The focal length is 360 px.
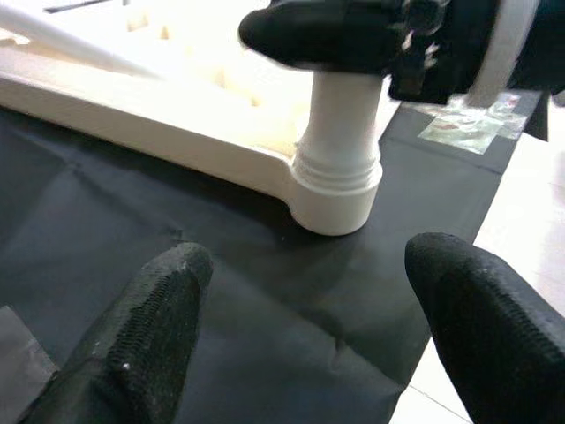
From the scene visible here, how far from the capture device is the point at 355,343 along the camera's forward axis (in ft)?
0.535

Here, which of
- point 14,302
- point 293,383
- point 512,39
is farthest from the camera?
point 14,302

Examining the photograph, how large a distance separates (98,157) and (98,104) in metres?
0.039

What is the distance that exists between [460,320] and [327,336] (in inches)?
3.88

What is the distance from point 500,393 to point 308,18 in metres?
0.128

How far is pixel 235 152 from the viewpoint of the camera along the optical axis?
0.754 ft

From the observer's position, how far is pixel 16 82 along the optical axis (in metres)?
0.294

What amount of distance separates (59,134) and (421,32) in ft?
0.939

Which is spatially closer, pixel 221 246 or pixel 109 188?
pixel 221 246

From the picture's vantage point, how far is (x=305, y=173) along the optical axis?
0.647 ft

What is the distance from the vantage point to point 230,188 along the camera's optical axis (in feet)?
0.807

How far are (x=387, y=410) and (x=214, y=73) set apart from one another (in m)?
0.298

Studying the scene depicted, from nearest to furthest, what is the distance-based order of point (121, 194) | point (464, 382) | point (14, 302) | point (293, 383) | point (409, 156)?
point (464, 382)
point (293, 383)
point (14, 302)
point (121, 194)
point (409, 156)

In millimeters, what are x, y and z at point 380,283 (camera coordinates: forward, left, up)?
(190, -51, -37)

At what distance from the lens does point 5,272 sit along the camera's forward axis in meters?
0.182

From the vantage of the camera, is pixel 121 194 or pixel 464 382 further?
pixel 121 194

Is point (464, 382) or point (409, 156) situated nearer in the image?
point (464, 382)

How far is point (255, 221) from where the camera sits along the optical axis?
22.2 cm

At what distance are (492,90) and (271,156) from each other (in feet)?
0.401

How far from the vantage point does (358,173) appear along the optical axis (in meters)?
0.190

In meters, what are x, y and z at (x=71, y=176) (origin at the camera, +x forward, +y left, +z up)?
(0.249, 0.149, 0.027)

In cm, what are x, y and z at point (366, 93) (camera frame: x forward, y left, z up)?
(16.2, -3.7, 5.5)

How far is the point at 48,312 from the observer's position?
0.545 ft
